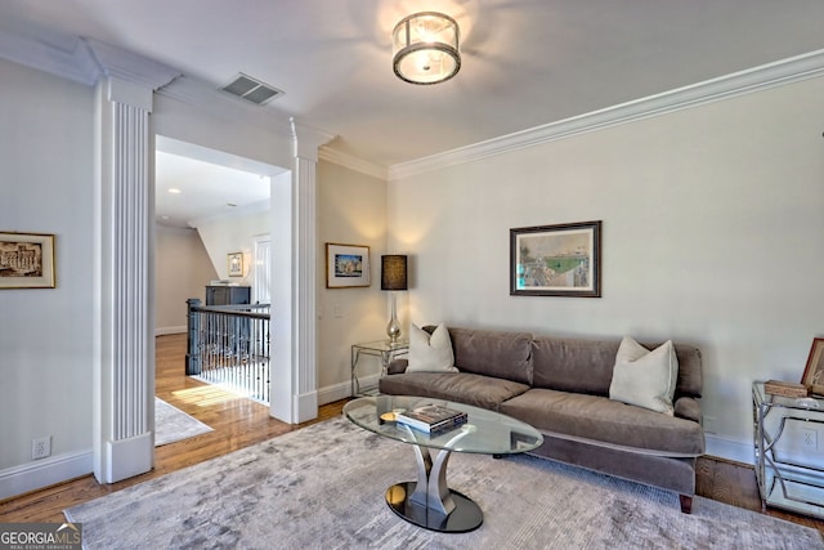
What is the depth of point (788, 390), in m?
2.357
